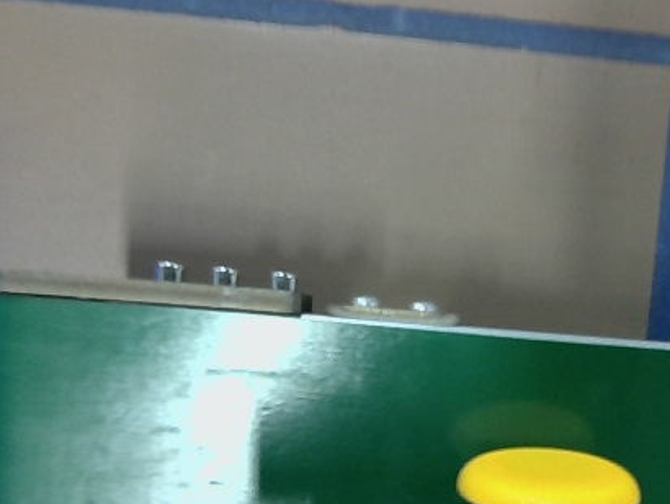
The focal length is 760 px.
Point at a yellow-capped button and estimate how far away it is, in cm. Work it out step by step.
Pixel: (538, 491)
Opposite edges: (457, 487), (640, 500)
Size in the image = √((640 - 457)² + (500 - 487)²) = 183 px
Actual size ≈ 4.3 cm
Distance from the camera = focal length · actual size / size in the image = 760 · 4.3 / 183 = 17.9 cm
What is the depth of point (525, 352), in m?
0.18
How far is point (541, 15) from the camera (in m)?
0.25
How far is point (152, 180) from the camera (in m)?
0.25
